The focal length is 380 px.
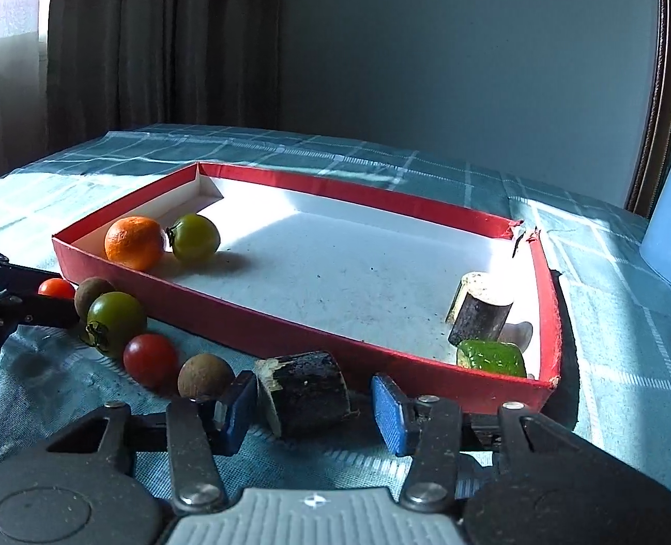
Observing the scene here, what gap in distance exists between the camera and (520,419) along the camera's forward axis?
0.080 m

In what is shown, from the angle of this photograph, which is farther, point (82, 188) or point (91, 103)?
point (91, 103)

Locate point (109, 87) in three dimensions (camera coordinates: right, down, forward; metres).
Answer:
(-0.596, -0.508, 0.826)

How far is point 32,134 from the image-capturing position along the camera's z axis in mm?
693

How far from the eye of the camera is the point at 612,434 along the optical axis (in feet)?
0.514

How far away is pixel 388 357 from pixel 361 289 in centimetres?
10.0

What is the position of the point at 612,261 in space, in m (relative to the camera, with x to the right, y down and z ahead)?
(0.310, -0.016, 0.353)

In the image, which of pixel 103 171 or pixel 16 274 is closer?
pixel 16 274

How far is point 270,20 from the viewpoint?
3.910ft

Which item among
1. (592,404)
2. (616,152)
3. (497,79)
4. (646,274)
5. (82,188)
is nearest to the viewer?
(592,404)

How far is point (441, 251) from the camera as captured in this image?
0.310m

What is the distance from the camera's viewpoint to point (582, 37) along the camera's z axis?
0.736 metres

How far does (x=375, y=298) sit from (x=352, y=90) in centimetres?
113.6

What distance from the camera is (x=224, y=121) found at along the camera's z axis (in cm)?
125.4

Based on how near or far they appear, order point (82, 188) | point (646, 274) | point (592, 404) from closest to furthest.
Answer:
point (592, 404) → point (646, 274) → point (82, 188)

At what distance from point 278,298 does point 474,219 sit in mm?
180

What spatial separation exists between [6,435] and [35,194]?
1.279 ft

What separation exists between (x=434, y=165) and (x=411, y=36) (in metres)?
0.717

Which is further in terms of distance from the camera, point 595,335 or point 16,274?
point 595,335

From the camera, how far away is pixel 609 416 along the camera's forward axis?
6.62 inches

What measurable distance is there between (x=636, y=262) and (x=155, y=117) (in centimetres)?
113.4

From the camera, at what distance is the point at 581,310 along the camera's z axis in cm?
25.9

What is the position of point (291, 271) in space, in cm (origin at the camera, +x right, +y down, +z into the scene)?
(-3.1, -0.1, 26.8)
